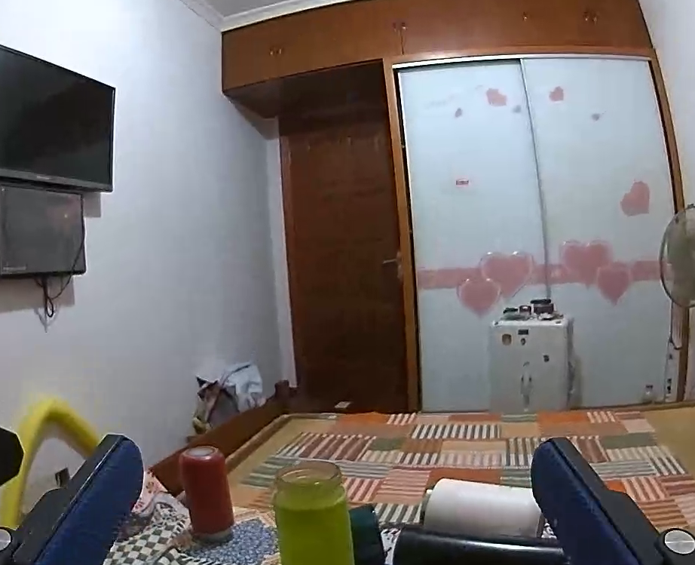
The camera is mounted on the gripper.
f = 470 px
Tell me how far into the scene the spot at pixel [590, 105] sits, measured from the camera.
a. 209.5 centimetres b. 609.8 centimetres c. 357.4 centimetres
a. 209.5 centimetres
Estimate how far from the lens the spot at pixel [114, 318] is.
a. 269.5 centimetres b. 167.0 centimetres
b. 167.0 centimetres
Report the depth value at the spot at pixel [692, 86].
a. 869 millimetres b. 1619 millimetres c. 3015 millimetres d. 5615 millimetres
b. 1619 millimetres
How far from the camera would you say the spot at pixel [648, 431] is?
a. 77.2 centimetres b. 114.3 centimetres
b. 114.3 centimetres
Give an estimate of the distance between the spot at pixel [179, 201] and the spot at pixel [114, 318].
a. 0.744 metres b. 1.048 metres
a. 0.744 metres
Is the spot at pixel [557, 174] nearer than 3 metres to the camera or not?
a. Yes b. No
a. Yes
